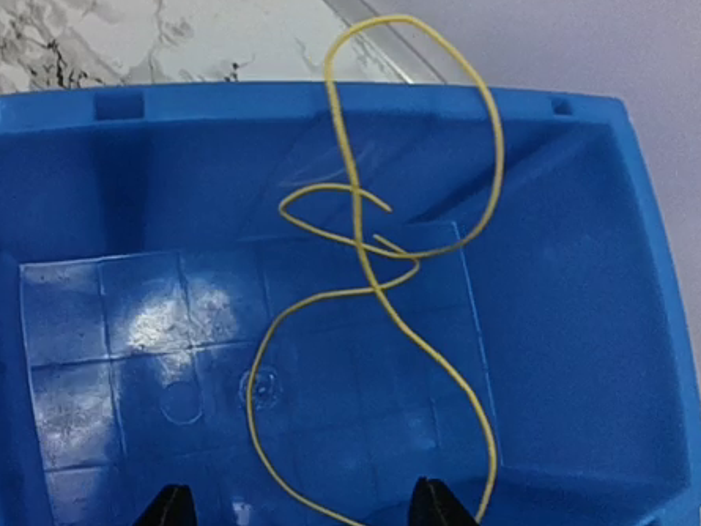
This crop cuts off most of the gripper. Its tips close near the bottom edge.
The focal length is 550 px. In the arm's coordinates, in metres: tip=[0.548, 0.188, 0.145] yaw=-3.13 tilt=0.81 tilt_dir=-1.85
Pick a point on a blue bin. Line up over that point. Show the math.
Blue bin: at (117, 262)
Going straight down, the gripper lands at: (215, 456)
Gap right in the picture ≈ -0.042 m
Gap up in the picture ≈ 0.077 m
Picture right, in the arm's axes = (cos(yaw), sin(yaw)) = (cos(-3.13), sin(-3.13)) = (-1.000, -0.012)
Picture up, in the arm's axes = (-sin(yaw), cos(yaw)) = (0.012, -1.000)
Move = gap right × picture right + gap up × picture up = -0.042 × (-1.000, -0.012) + 0.077 × (0.012, -1.000) = (0.043, -0.076) m
Target = tip + move = (0.548, 0.188) + (0.043, -0.076) = (0.591, 0.112) m
Distance to move = √(0.043² + (-0.076)²) = 0.087 m
Already lined up (within 0.02 m)? 0.087 ≥ 0.02, so no
